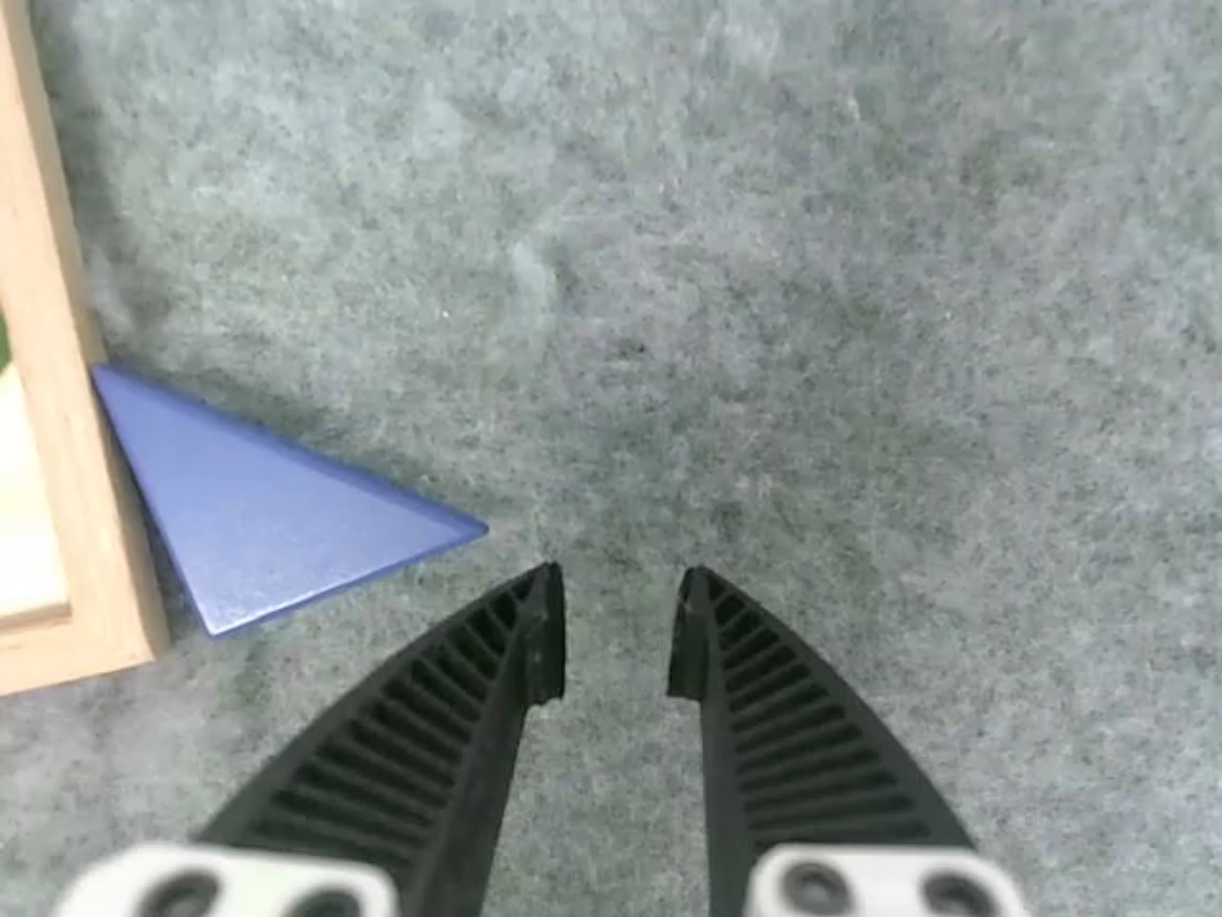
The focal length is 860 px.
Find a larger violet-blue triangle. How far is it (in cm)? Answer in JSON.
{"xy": [258, 518], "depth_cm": 14.0}
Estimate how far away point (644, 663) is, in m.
0.15
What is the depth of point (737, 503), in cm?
15.5
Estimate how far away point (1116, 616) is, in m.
0.16
